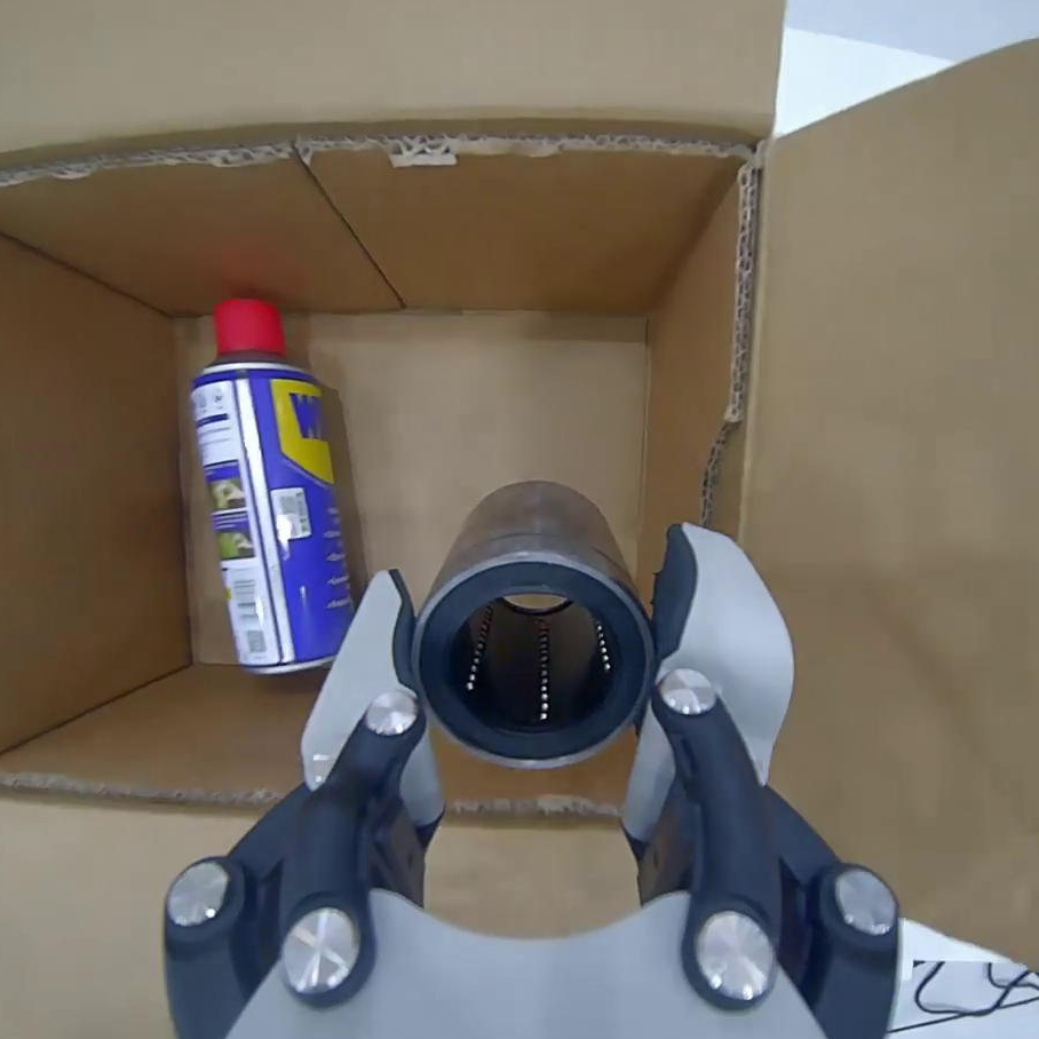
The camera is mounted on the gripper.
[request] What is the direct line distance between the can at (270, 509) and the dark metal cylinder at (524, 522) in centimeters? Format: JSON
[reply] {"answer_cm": 20.3}
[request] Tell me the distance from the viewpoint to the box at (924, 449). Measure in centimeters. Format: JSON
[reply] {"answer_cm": 13.9}
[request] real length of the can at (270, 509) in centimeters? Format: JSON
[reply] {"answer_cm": 19.8}
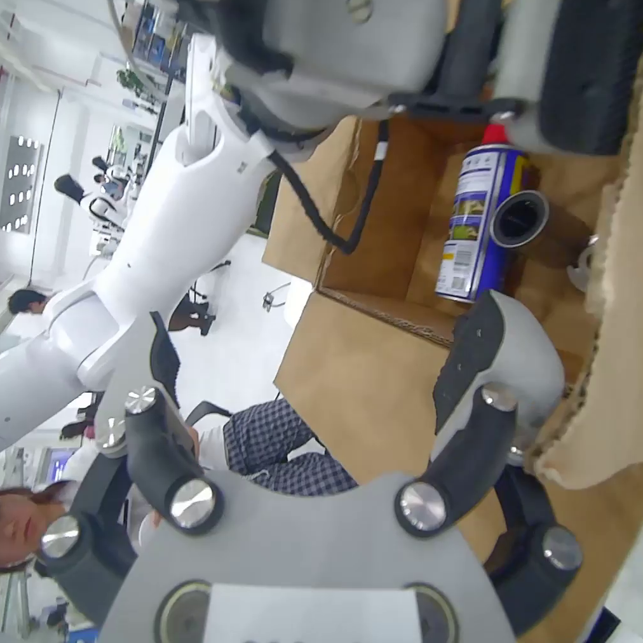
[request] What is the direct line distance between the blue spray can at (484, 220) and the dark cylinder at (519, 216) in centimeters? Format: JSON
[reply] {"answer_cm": 3.2}
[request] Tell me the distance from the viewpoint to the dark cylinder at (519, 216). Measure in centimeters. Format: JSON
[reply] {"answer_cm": 26.2}
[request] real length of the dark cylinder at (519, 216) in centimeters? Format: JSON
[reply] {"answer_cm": 8.6}
